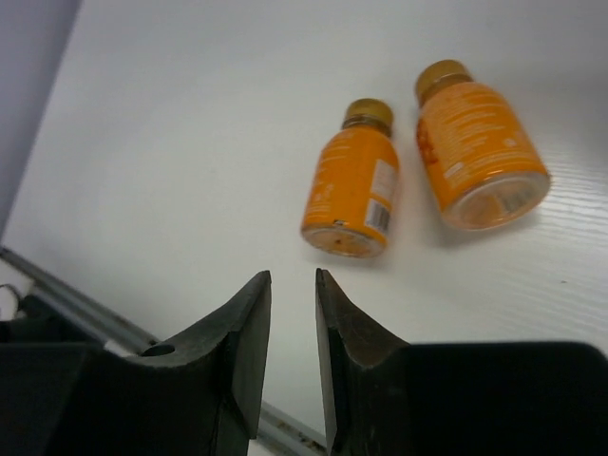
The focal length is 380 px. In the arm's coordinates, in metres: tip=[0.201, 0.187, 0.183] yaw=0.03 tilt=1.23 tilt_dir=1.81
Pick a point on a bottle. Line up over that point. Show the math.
Bottle: at (486, 171)
Spot straight below the gripper: (405, 309)
Gap right in the image ≈ 0.071 m
Gap up in the image ≈ 0.066 m
Image right, in the arm's axes = (cos(yaw), sin(yaw)) = (cos(0.03), sin(0.03)) = (1.000, 0.030)
Image up, in the arm's axes = (-sin(yaw), cos(yaw)) = (-0.030, 1.000)
Move = gap right * image right + gap up * image up = 0.071 * (1.000, 0.030) + 0.066 * (-0.030, 1.000) = (0.069, 0.068) m
Target = tip + move = (0.201, 0.187) + (0.069, 0.068) = (0.270, 0.255) m
Distance to move = sqrt(0.069^2 + 0.068^2) = 0.097 m
Already lined up (within 0.02 m)? 0.097 >= 0.02, so no
